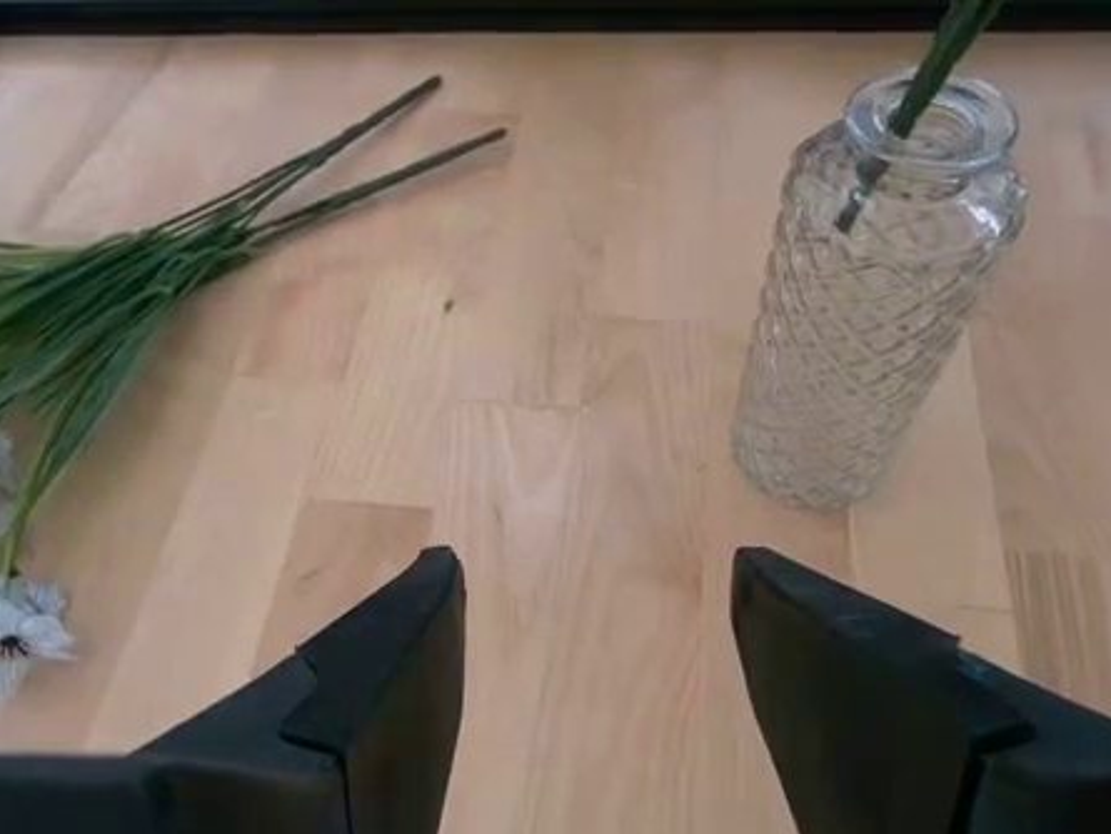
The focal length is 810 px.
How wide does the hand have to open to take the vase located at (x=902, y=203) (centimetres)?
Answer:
The vase located at (x=902, y=203): about 5 centimetres.
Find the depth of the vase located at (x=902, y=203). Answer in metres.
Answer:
0.17 metres.
